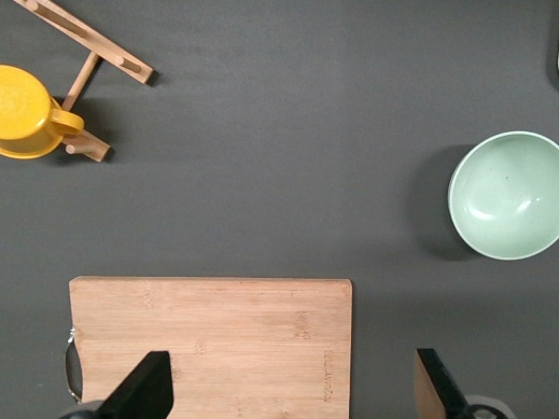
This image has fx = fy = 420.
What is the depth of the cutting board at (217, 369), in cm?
51.0
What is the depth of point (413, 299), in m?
0.50
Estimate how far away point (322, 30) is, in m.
0.45
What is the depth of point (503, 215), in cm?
47.6
